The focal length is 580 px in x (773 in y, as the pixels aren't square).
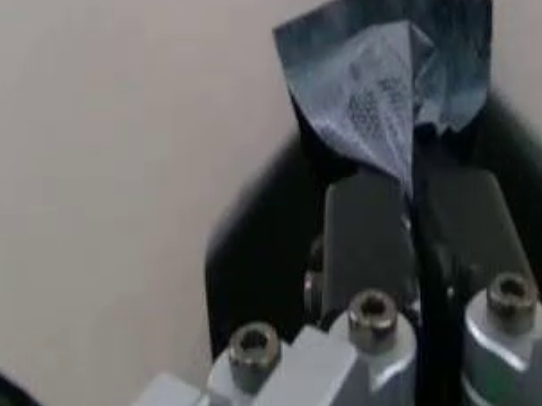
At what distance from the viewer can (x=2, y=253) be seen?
1.999 ft

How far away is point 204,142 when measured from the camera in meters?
0.49

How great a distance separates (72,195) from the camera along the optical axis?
55.9cm

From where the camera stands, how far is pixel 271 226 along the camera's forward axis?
1.342ft

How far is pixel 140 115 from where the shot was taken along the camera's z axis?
20.14 inches

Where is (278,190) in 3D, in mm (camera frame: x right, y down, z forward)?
(6, -7, 404)

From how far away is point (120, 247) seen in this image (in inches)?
21.47

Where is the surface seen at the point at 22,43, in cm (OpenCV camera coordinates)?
(-22.5, -11.0, 55.1)

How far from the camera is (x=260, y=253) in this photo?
1.356 feet

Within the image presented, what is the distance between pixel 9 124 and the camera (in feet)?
1.89

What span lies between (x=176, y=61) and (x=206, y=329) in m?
0.17

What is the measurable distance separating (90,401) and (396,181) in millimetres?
536

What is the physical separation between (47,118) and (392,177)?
0.49 meters

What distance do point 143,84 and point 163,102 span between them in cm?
2.2

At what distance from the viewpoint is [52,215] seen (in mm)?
573

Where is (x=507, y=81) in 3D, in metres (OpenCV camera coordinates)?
(0.161, -0.062, 0.377)
